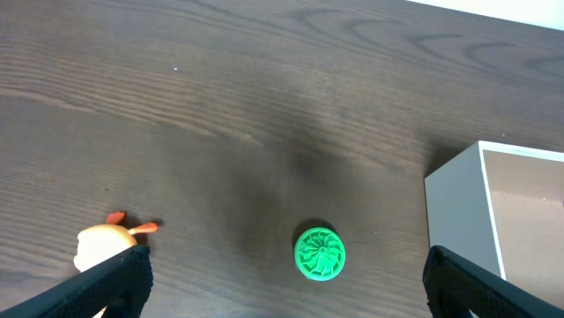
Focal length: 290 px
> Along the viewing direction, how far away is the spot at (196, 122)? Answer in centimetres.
37.0 cm
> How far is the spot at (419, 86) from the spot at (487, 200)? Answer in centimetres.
23.7 cm
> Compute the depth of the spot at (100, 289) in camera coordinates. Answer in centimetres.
7.4 cm
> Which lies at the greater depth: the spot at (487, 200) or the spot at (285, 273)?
the spot at (285, 273)
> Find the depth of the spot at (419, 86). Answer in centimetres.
42.9 cm
